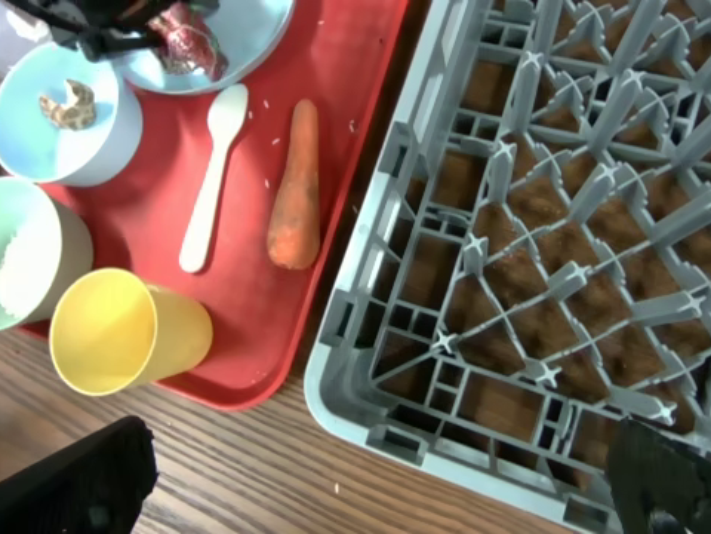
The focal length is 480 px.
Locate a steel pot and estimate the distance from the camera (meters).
Not found
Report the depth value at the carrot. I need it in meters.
0.343 meters
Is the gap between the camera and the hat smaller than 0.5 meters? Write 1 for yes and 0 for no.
Not found
